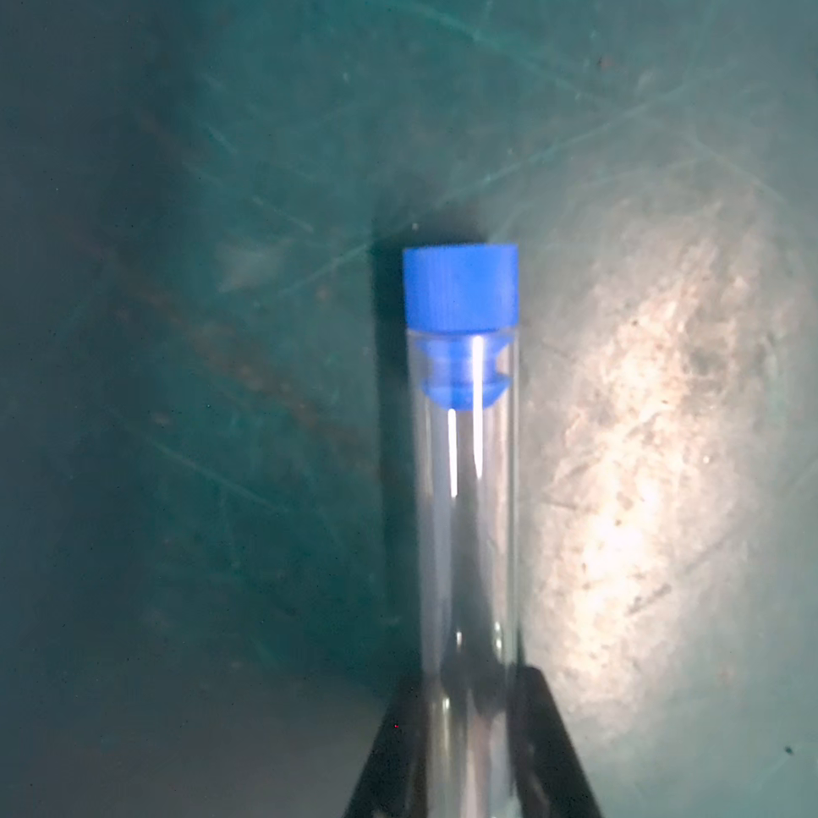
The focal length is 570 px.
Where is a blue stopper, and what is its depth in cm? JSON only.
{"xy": [459, 279], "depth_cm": 7.2}
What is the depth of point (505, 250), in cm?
7.5
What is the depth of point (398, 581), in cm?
9.1
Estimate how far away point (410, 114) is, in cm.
7.8
